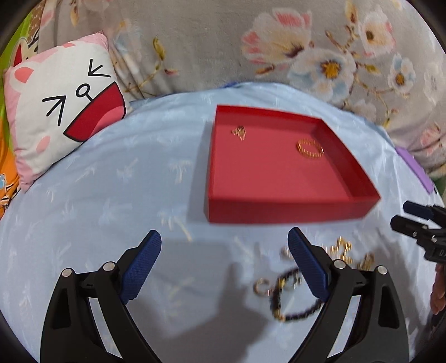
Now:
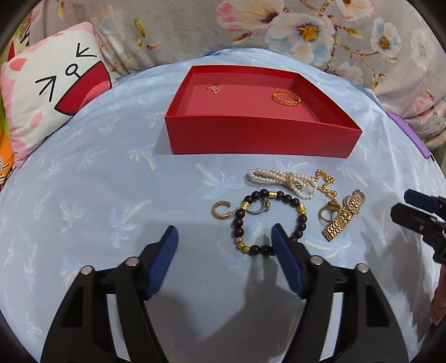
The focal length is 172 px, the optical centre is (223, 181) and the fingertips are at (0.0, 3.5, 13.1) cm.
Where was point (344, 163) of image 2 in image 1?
[360, 225]
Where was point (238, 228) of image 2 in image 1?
[276, 303]
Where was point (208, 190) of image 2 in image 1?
[249, 267]
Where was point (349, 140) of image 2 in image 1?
[367, 206]
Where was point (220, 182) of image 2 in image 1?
[258, 259]
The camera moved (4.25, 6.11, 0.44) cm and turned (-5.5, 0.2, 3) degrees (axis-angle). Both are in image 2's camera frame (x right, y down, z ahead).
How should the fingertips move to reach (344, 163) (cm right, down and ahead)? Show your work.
In image 1: (360, 225)
Lens distortion: too large to triangulate
Depth ~ 19.1 cm
Right of the camera ~ 16.5 cm
Down from the camera ~ -2.5 cm
From the fingertips = (right, down, depth) - fingertips = (16.5, -2.5, 19.1) - (0.0, 3.5, 13.1) = (16.5, -6.0, 6.0) cm
If I closed now, would that point be between the fingertips? no
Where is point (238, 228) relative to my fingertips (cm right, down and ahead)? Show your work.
In image 1: (276, 303)
Lens distortion: too large to triangulate
Depth ~ 12.9 cm
Right of the camera = (x - centre x) * depth / focal length = (238 - 223) * 12.9 / 172 = 1.1 cm
Down from the camera = (y - centre y) * depth / focal length = (228 - 181) * 12.9 / 172 = 3.5 cm
From the fingertips = (right, down, depth) - fingertips = (1.1, 3.5, 12.9) - (0.0, 3.5, 13.1) = (1.1, 0.0, -0.2) cm
If I closed now, would that point be between the fingertips? yes
